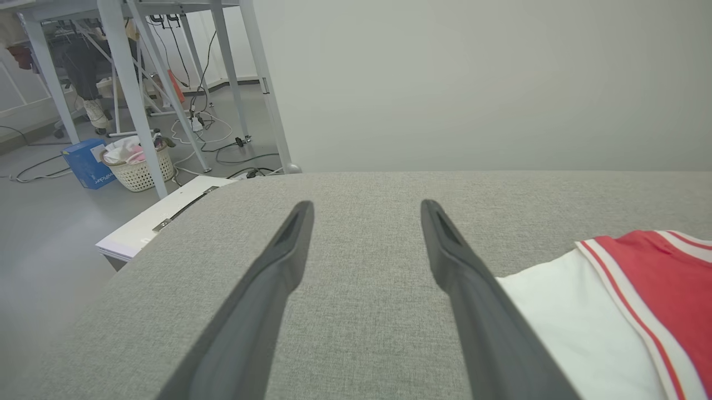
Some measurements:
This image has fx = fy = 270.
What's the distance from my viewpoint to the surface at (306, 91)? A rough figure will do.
approximately 58 centimeters
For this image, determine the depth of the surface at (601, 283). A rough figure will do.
approximately 20 centimeters
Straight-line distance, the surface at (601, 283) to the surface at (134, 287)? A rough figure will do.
approximately 41 centimeters
